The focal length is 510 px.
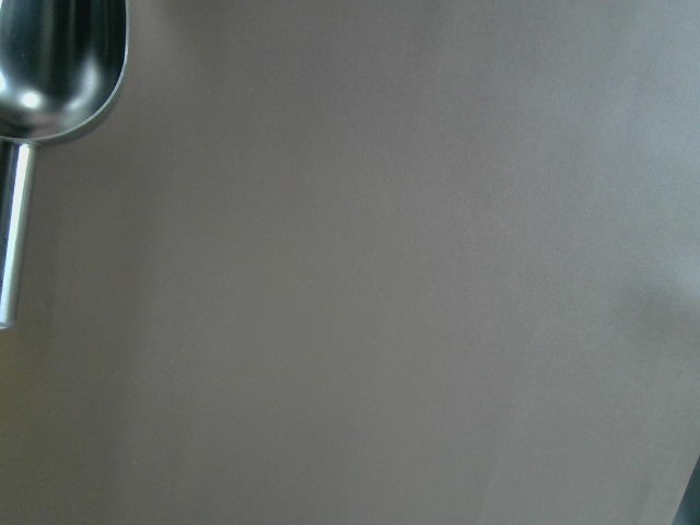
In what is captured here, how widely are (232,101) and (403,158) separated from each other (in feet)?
0.36

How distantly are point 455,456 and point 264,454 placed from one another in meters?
0.14

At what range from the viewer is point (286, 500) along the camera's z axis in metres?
0.37

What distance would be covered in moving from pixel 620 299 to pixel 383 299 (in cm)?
17.8

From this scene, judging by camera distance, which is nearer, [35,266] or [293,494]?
[35,266]

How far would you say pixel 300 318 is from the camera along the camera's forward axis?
0.34m

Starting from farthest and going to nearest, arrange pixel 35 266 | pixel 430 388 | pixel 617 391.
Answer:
pixel 617 391
pixel 430 388
pixel 35 266

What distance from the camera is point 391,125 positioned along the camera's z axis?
320 millimetres

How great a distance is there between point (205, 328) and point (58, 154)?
0.445 ft

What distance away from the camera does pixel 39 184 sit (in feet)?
0.98

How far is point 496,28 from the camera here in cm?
31.7

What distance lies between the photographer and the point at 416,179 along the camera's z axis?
0.33 metres

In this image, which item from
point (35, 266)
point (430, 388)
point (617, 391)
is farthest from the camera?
point (617, 391)

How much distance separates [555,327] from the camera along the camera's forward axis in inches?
14.55

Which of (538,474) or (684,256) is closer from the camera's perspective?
(684,256)

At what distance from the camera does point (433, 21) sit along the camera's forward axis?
12.22 inches

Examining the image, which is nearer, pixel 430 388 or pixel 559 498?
pixel 430 388

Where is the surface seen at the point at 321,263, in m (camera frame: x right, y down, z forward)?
(-0.020, 0.001, 0.333)

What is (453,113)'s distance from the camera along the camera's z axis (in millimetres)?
325

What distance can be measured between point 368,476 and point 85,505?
0.646ft

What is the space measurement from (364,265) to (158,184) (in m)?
0.14

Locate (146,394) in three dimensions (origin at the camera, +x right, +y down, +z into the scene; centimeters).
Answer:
(-13.6, 8.9, 33.5)

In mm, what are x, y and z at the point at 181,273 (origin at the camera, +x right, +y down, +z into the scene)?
(-108, 8, 321)
